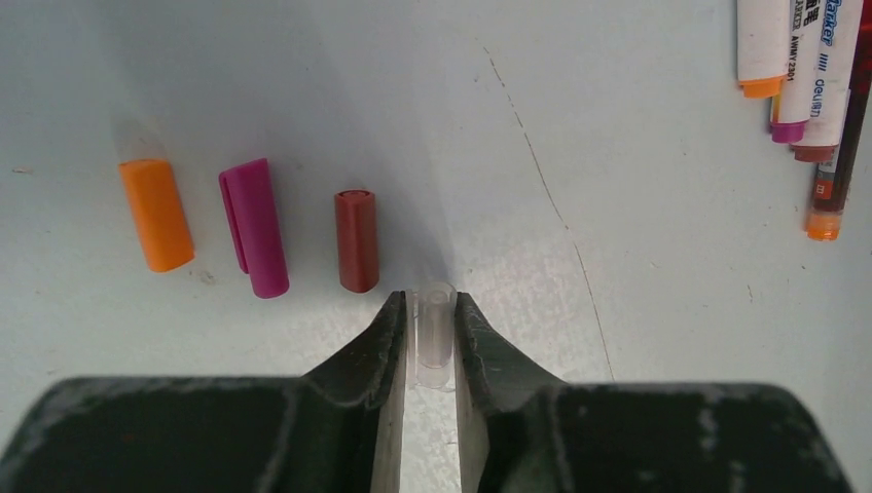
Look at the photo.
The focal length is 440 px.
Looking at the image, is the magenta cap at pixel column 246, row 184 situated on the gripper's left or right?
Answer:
Left.
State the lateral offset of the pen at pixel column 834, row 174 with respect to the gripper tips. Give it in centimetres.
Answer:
15.1 centimetres to the right.
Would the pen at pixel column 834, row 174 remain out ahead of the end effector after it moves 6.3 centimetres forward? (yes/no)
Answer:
No.
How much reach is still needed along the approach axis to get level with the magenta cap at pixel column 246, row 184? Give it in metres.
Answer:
About 0.010 metres.
